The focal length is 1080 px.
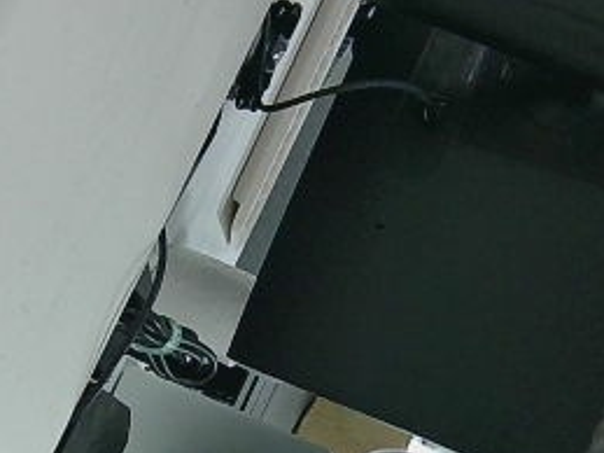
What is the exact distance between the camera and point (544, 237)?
0.77 metres

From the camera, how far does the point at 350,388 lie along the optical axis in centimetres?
74.6

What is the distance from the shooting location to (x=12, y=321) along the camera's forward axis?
0.44 metres

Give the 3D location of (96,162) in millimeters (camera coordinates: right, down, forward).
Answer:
(-87, -27, 459)

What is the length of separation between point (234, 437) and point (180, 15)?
0.46 m

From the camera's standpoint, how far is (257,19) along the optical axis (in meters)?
0.61

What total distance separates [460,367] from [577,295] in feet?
0.30

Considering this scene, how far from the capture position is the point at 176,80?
513 millimetres

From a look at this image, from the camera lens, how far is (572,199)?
77.3 centimetres

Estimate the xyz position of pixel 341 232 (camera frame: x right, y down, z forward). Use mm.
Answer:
(28, 5, 789)

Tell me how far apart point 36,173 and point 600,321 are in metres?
0.46

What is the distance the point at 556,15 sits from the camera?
0.76 m

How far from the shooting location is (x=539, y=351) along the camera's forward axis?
0.74 metres

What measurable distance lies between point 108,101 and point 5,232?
0.249ft

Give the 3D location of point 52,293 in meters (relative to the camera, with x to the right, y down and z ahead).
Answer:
(-0.110, 0.029, 0.469)

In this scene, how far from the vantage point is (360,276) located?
77.5cm

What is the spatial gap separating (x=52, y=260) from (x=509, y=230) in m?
0.40

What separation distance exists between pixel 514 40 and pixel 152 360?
31.3 centimetres
